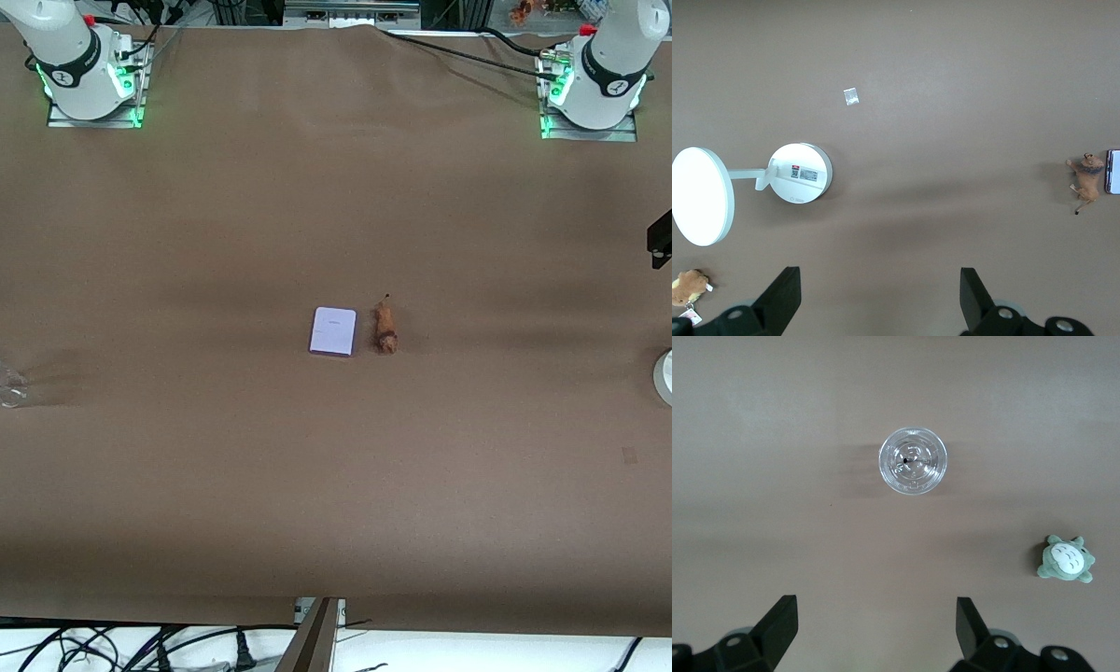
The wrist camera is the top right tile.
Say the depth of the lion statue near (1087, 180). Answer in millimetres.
480 mm
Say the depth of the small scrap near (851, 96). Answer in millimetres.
527 mm
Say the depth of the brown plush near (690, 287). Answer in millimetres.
569 mm
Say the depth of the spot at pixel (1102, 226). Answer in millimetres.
539 mm
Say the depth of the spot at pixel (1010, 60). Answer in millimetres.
506 mm
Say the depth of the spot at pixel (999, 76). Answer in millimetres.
510 mm
